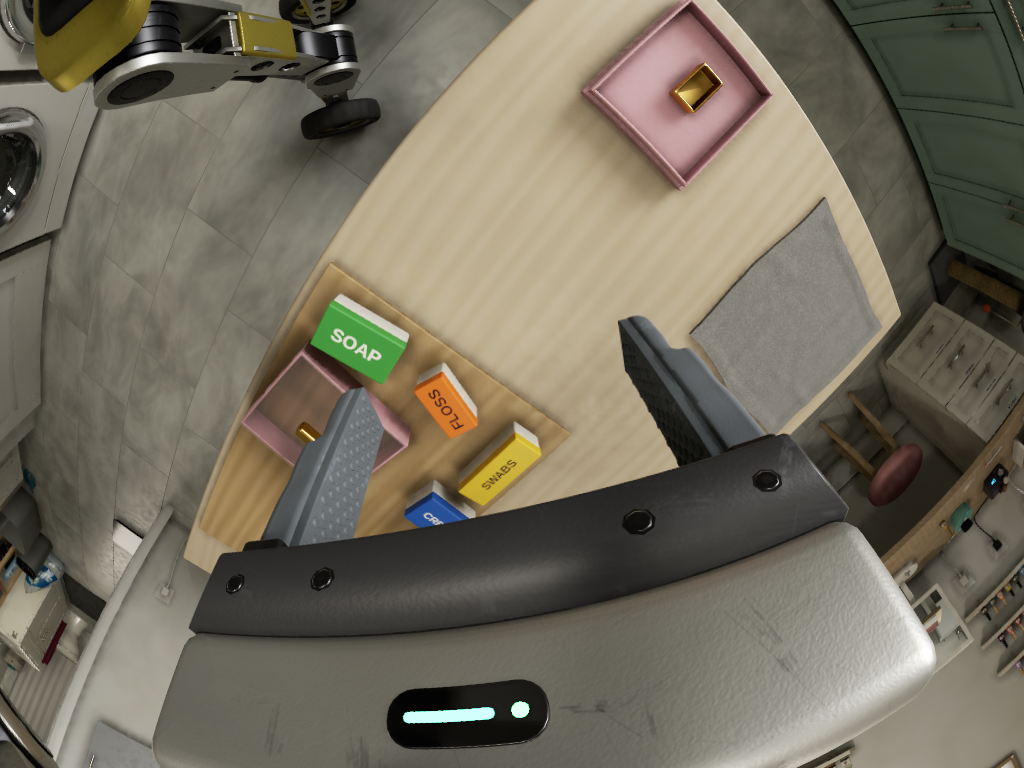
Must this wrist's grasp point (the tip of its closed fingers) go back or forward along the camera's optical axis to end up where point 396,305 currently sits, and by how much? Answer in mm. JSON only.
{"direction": "forward", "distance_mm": 272}

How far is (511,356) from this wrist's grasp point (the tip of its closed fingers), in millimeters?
311

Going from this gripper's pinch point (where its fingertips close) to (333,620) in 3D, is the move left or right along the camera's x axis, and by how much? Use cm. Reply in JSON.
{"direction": "left", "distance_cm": 2.0}

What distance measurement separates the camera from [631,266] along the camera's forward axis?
0.420 meters

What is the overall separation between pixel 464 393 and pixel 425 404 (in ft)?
0.156

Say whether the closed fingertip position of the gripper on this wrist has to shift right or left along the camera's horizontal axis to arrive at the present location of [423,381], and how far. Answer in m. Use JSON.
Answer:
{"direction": "left", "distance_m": 0.083}

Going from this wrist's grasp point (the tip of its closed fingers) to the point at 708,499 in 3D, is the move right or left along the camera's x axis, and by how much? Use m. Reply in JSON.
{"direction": "right", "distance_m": 0.035}

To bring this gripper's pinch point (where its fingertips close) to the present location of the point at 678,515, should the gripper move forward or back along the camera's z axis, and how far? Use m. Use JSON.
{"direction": "back", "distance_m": 0.096}

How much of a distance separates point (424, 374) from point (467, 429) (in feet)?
0.240

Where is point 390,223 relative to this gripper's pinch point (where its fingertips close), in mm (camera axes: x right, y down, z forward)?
(-109, -150, 230)

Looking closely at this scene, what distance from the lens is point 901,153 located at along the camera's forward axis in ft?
3.432

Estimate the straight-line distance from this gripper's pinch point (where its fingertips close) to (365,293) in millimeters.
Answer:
303

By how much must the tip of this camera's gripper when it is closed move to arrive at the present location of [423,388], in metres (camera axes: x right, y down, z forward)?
(-0.081, 0.007, 0.271)

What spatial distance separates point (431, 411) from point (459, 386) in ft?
0.136

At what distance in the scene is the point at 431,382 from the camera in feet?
1.385

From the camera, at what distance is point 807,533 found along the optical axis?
0.047 meters

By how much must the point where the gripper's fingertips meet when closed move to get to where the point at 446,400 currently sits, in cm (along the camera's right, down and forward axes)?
(-5.9, 1.9, 28.0)

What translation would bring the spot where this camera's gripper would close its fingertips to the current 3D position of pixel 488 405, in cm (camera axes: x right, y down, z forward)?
(-2.0, 2.6, 32.9)

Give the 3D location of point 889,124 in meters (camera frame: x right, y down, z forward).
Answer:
(1.438, -0.989, 0.993)

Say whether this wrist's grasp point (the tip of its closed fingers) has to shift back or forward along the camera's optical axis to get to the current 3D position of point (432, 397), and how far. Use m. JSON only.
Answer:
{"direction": "forward", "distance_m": 0.277}
